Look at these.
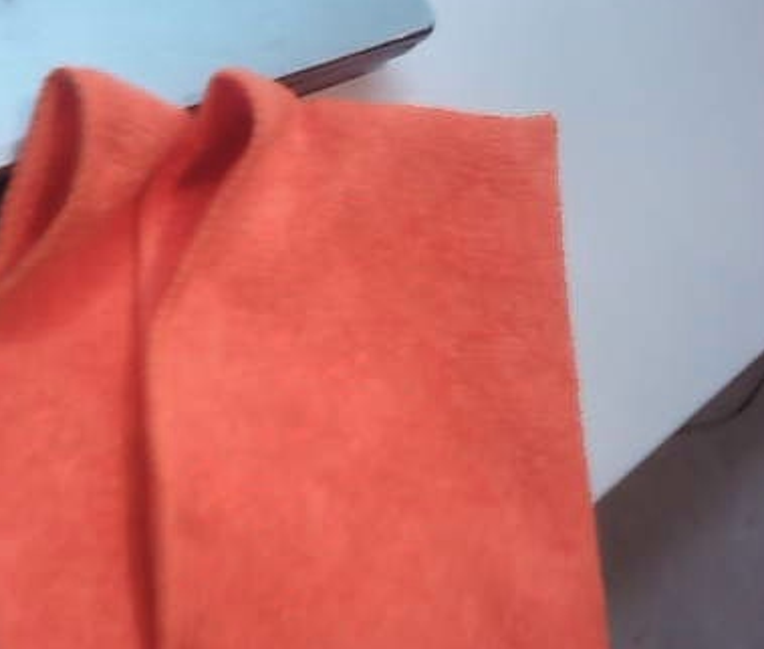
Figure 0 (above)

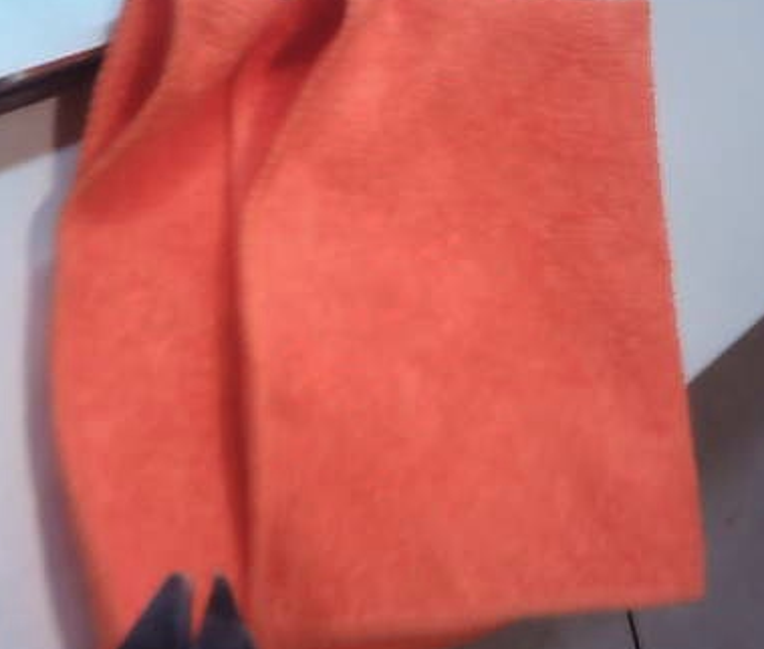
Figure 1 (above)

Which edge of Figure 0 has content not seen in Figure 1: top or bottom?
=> Top
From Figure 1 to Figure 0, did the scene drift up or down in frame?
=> Down
